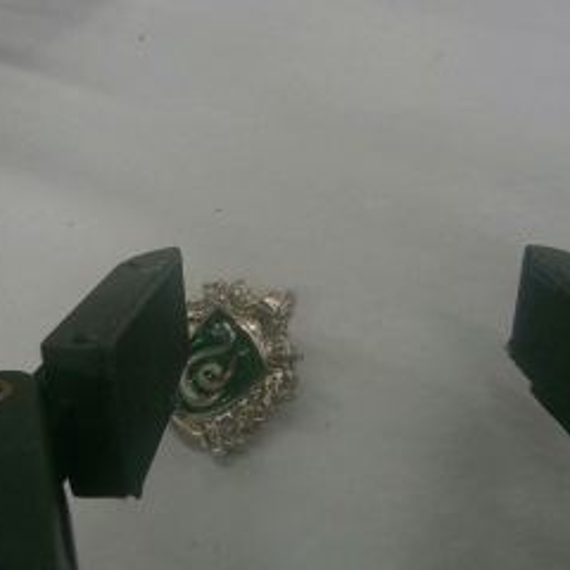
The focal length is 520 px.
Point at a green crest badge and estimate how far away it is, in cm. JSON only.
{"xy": [236, 381], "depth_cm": 10.6}
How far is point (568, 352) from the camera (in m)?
0.083
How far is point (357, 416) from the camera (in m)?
0.112
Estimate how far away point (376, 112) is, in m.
0.152
